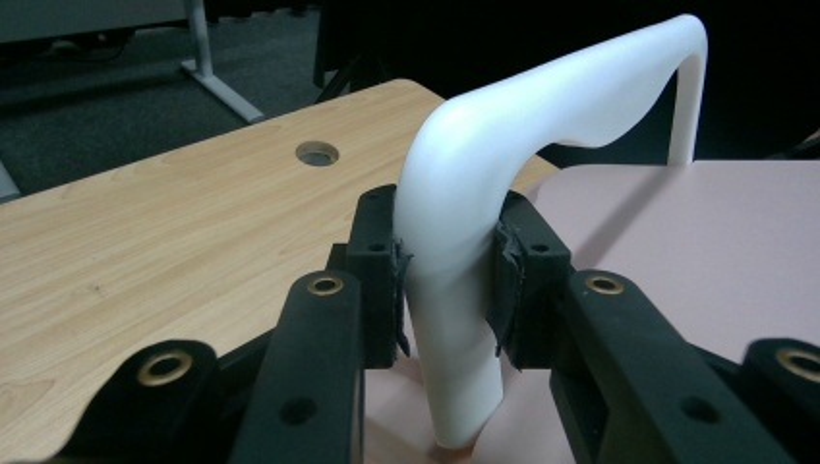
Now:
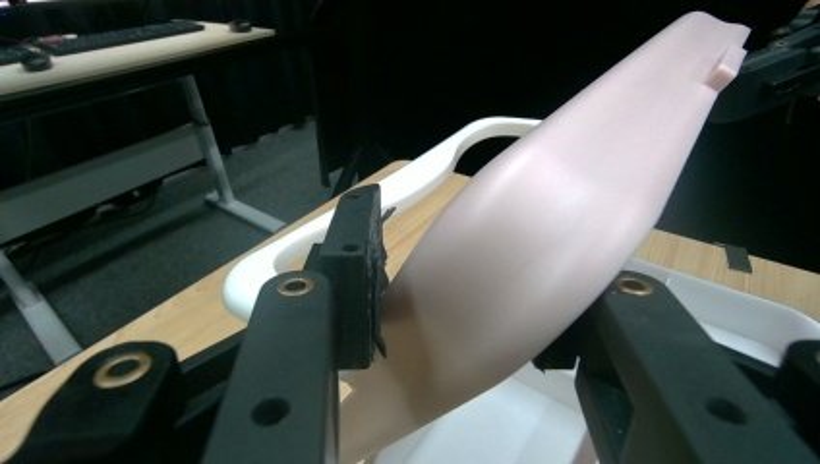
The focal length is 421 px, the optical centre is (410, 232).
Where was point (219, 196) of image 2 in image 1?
[196, 66]
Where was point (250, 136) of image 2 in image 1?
[242, 8]
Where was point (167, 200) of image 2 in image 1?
[136, 55]
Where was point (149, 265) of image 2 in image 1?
[107, 122]
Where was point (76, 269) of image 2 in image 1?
[21, 104]
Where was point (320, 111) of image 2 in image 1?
[326, 1]
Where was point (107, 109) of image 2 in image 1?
out of view
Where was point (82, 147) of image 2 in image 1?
out of view
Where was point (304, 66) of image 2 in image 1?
out of view
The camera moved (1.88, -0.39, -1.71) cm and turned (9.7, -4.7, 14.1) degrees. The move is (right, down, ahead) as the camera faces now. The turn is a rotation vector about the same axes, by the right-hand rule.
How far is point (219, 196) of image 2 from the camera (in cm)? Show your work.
Match in image 1: (196, 66)
Lens distortion: small
With the camera's turn undone = (196, 66) rotated by (-9.7, 4.7, -14.1) degrees = (222, 196)
Shift in x = 222 - 219 = 3 px, too small to triangulate
Depth by eye ≈ 182.9 cm
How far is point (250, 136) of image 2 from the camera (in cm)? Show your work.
Match in image 1: (242, 8)
Lens distortion: small
With the camera's turn undone = (242, 8) rotated by (-9.7, 4.7, -14.1) degrees = (253, 135)
Shift in x = 253 - 250 = 3 px, too small to triangulate
Depth by eye ≈ 242.7 cm
